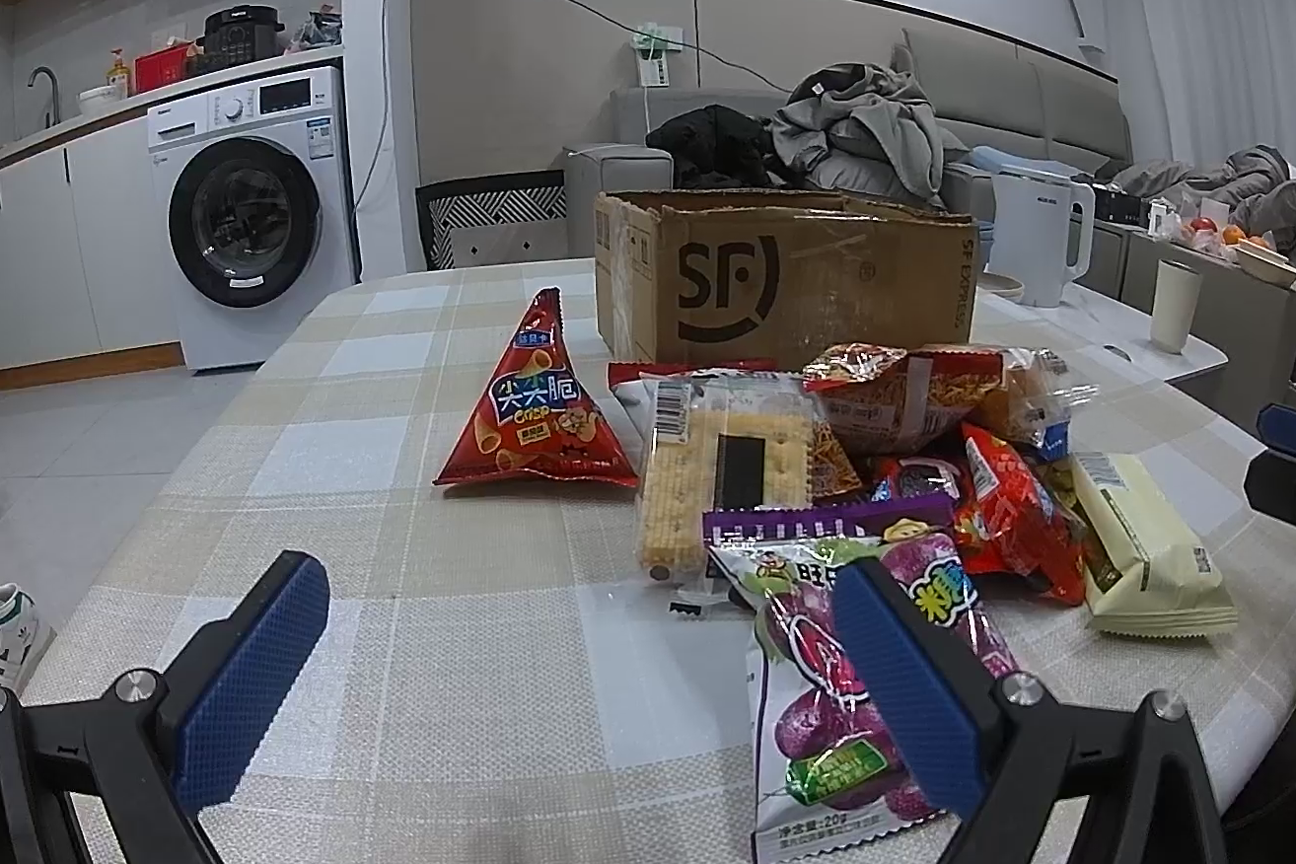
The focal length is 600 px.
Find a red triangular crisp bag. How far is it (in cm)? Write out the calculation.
Position in the image: (539, 410)
Opposite edges: (535, 294), (535, 477)
Size in pixels = 477 - 294 = 183 px
Real size ≈ 9.5 cm
Distance = focal length * real size / size in pixels = 600 * 9.5 / 183 = 31.1 cm
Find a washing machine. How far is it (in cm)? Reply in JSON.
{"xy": [252, 223], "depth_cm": 180.6}
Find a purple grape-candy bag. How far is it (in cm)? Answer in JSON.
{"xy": [844, 711], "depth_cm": 14.2}
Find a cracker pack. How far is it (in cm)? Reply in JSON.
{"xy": [726, 474], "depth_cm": 23.0}
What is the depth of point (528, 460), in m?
0.296
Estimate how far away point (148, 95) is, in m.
1.644
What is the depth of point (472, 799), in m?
0.144
